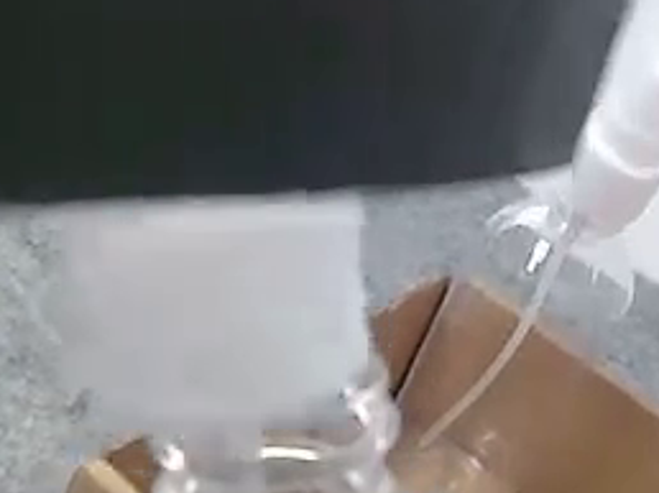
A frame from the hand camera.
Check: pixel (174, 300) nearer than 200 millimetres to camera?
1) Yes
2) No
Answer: 1
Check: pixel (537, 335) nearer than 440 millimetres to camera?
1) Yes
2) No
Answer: 1
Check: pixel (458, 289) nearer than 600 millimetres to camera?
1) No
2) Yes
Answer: 2
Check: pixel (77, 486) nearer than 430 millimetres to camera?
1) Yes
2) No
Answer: 1
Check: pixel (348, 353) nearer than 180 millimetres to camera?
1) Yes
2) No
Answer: 1
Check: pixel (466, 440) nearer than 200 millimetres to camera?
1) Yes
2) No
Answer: 2
